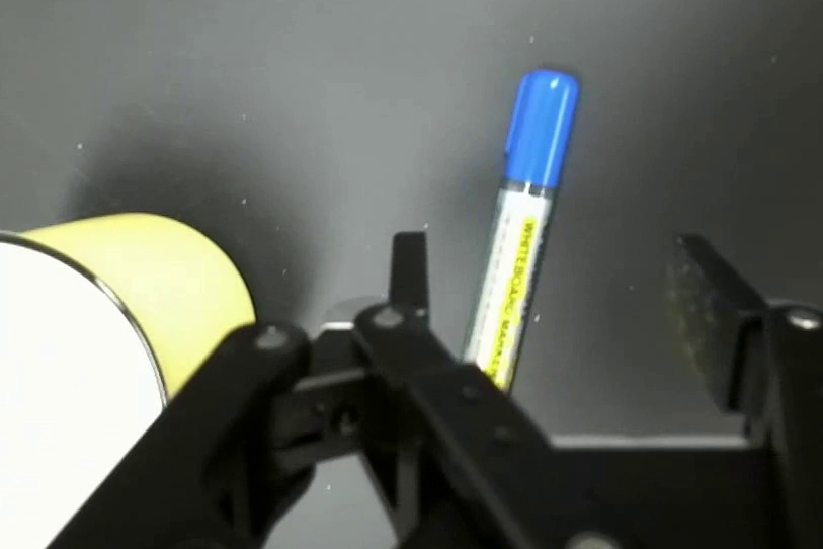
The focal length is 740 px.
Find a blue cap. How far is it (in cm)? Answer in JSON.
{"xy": [550, 88], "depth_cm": 23.8}
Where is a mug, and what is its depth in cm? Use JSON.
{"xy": [23, 338], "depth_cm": 18.5}
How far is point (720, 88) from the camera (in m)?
0.243
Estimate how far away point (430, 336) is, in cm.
12.0
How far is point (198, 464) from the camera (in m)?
0.089
